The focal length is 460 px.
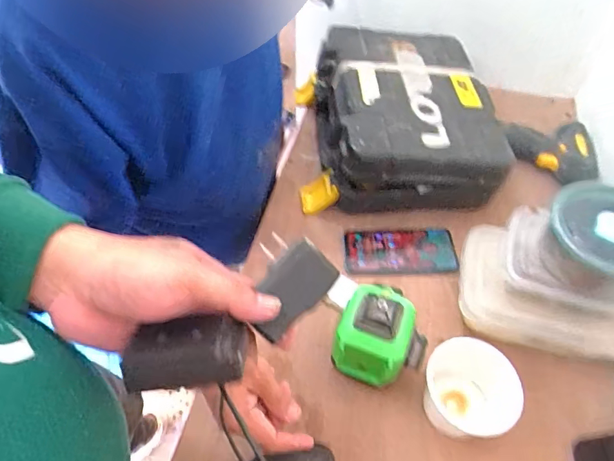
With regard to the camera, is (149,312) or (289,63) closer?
(149,312)

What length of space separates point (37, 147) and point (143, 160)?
0.107 metres

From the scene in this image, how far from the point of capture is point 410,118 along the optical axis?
2.148 ft

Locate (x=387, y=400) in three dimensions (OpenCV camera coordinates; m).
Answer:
(0.098, 0.205, 0.552)

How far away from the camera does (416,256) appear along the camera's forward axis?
26.15 inches

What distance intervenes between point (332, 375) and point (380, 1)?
68.2 cm

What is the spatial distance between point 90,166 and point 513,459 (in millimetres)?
533

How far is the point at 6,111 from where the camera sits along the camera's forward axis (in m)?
0.355

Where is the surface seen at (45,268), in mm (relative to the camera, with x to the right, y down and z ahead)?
(-159, 23, 279)

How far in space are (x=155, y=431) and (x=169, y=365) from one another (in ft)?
3.484

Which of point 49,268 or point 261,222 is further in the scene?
point 261,222

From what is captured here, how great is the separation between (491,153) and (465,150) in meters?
0.033

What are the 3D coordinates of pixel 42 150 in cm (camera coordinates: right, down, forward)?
(-22.0, -6.6, 38.1)

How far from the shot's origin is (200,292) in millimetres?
282

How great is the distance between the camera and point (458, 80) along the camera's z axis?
28.95 inches

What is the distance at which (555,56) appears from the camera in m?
0.852

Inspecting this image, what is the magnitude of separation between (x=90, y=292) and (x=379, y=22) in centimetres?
82.2

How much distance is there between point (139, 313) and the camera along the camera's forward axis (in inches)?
10.98

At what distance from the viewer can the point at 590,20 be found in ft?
2.543

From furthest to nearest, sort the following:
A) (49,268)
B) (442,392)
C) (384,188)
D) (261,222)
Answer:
(261,222) → (384,188) → (442,392) → (49,268)

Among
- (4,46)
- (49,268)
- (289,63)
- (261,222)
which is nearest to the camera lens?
(49,268)

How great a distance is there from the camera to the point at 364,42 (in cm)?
72.9

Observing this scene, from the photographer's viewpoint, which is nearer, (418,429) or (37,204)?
(37,204)
